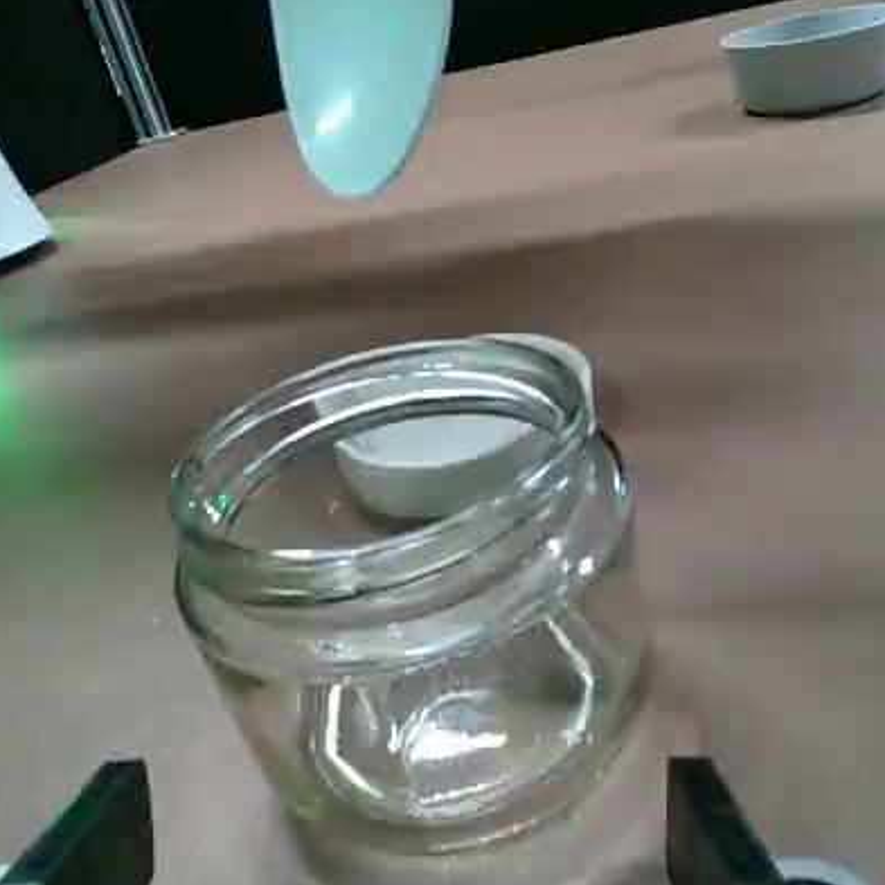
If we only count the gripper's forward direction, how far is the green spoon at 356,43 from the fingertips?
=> Roughly 9.1 inches ahead of the tips.
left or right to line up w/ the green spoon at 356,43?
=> Going by the photo, left.
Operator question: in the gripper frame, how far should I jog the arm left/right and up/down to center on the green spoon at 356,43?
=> Move 1.4 inches left and 8.0 inches up.
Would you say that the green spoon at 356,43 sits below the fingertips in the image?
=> No.
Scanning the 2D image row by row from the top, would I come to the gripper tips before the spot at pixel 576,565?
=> No.
